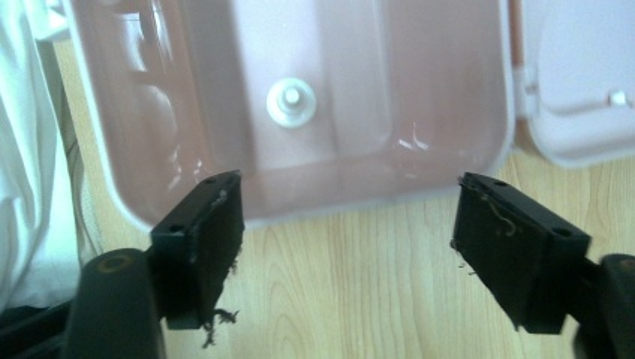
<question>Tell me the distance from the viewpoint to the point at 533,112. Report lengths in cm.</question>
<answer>26.0 cm</answer>
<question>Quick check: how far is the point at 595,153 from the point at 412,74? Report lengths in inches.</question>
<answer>7.0 in</answer>
